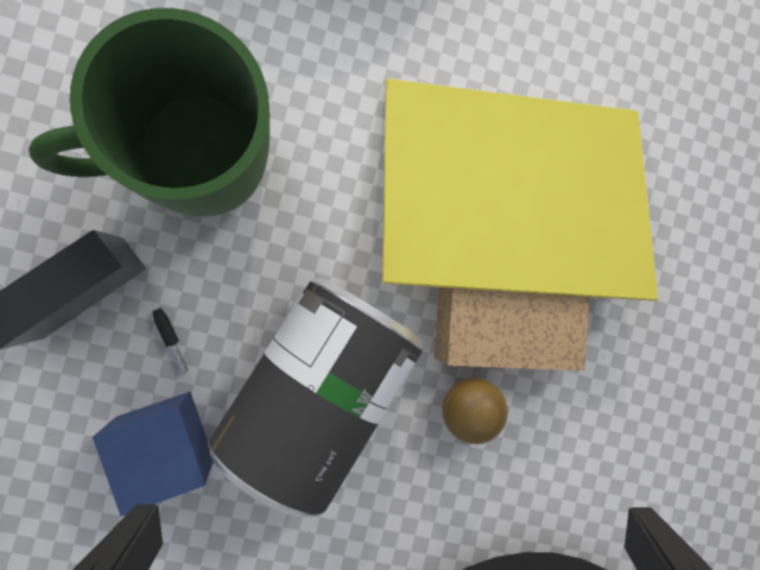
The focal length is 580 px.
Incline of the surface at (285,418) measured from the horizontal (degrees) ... 21
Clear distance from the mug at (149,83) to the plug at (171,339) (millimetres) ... 56
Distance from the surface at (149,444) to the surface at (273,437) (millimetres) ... 70
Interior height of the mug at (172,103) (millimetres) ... 95
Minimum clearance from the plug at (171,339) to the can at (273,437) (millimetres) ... 38
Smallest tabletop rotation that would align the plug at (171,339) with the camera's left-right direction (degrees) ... 66
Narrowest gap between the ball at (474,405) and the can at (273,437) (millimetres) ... 35
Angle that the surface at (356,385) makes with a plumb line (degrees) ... 76
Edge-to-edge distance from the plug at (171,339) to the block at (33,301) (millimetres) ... 22
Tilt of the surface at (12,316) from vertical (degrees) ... 90
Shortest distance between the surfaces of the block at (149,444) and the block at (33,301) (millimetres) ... 60
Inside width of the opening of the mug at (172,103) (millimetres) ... 71
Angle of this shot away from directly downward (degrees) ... 10
